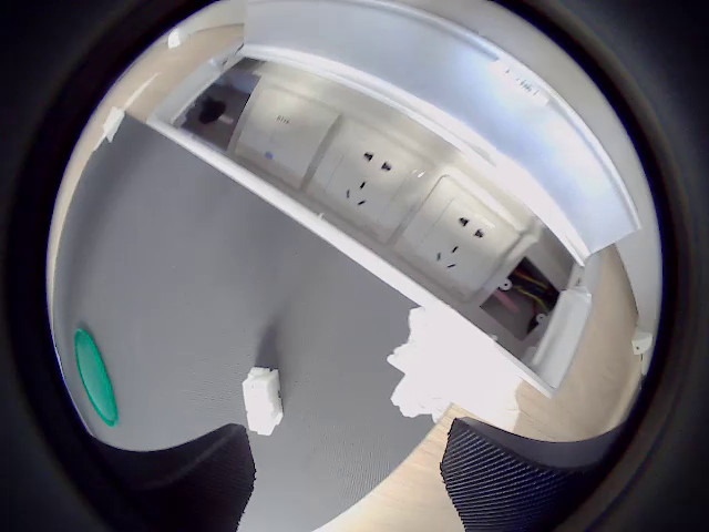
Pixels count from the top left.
The terminal at column 263, row 400 closer than 0.05 metres to the lens? Answer yes or no. -> No.
Please tell me the depth of pixel column 574, row 368 as seen from the camera. -> About 0.137 metres from the camera.
Compute the depth difference, pixel column 414, row 270 minus pixel column 264, row 379. -> Something like 0.163 metres.
Next, the distance between pixel column 516, row 89 and the terminal at column 263, row 400. -> I get 0.177 metres.
Distance of pixel column 264, row 379 relative to pixel column 256, row 367? -> Somewhere around 0.022 metres.
Tell me which of pixel column 372, row 242 and pixel column 516, row 89 is more distant from the lens. -> Pixel column 372, row 242 is further.
Distance of pixel column 256, row 367 from the lens? -> The camera is 0.127 metres from pixel column 256, row 367.
Compute the depth of pixel column 532, row 114 in camera coordinates. -> It's 0.104 metres away.
